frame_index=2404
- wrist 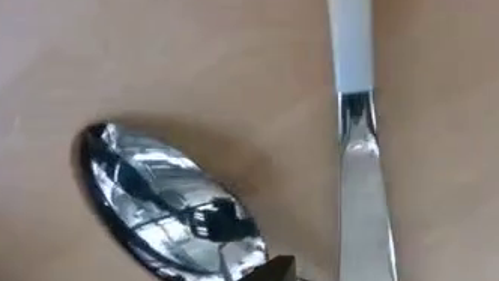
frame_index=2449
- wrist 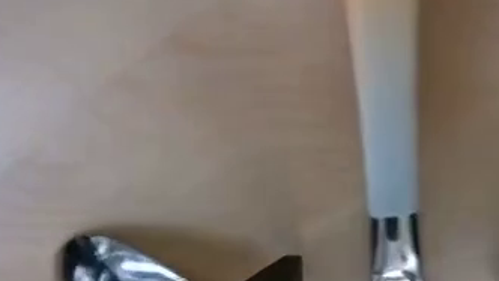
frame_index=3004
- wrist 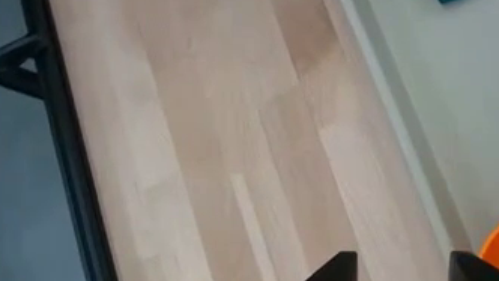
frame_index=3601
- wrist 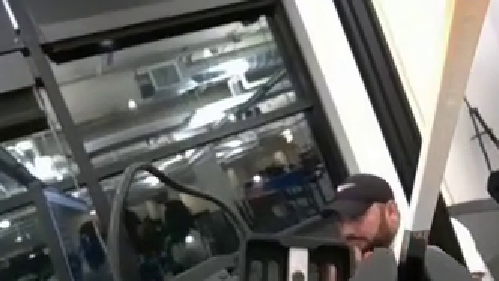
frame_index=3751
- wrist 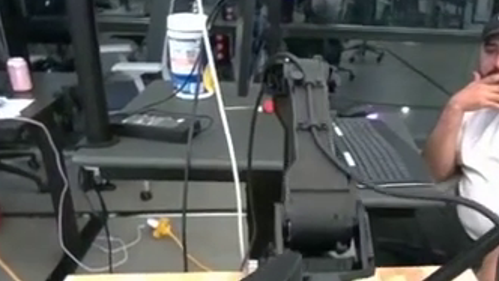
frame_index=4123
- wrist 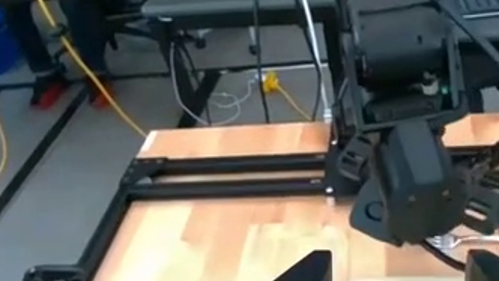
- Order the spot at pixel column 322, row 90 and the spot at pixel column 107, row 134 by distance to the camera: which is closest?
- the spot at pixel column 322, row 90
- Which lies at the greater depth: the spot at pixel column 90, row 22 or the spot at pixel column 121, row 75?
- the spot at pixel column 121, row 75
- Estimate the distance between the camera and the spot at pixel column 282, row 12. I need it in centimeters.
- 91.2 cm
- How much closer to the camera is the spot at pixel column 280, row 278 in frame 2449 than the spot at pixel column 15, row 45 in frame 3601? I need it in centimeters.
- 289.6 cm
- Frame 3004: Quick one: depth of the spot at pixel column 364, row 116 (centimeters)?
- 41.7 cm
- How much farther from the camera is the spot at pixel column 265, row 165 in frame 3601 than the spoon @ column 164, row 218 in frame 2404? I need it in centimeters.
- 349.1 cm
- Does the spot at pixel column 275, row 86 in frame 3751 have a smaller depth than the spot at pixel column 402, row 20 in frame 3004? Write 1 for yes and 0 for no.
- 0
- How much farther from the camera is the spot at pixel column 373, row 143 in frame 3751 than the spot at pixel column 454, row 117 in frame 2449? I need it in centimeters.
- 114.7 cm
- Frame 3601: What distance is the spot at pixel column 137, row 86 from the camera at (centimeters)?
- 347.9 cm
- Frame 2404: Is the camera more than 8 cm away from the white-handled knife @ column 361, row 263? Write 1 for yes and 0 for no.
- 1
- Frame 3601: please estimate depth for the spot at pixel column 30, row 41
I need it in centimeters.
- 301.8 cm
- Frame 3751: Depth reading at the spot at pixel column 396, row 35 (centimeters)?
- 354.8 cm
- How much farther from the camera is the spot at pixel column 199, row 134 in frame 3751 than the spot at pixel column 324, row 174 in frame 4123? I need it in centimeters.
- 41.0 cm
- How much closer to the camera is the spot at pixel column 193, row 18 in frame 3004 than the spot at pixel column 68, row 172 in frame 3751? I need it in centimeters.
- 159.2 cm
